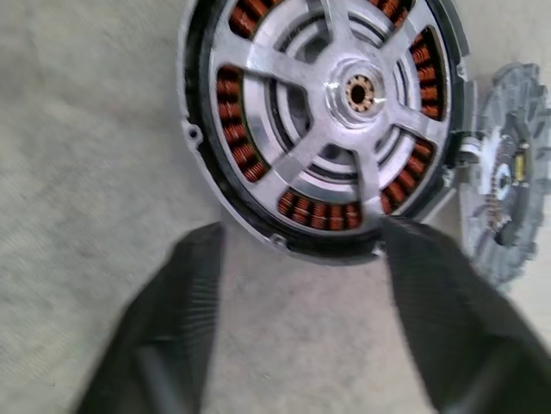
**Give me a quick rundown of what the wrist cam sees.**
A round motor-like part with a silver spoked face and copper windings sits on a plain greyish surface. A grey toothed part is beside it on the right, partly out of frame. Two blurry dark gripper fingers reach in from the bottom.

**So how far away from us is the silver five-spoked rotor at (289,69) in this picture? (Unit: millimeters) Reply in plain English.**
From the viewpoint of this photo, the silver five-spoked rotor at (289,69) is 102 mm away.

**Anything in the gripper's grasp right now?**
Nothing grasped; the fingers are open.

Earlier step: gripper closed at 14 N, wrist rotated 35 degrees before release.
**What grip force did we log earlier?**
14 N

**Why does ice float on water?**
Ice is less dense than liquid water because its molecules spread out as it freezes.

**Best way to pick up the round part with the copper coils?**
Grip the outer rim, keep off the windings.

